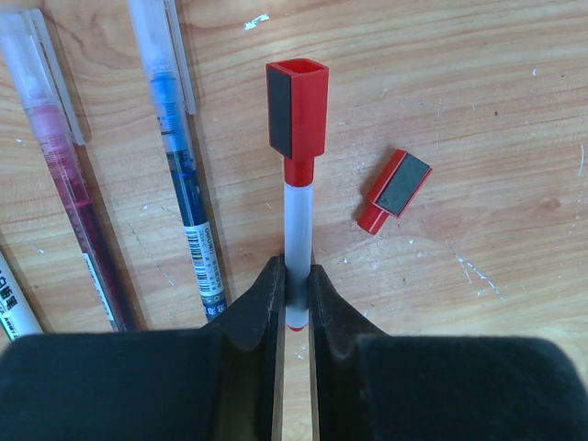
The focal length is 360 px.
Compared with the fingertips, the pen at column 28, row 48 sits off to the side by 4 inches to the left.
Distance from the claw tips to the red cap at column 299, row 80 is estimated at 3 inches.
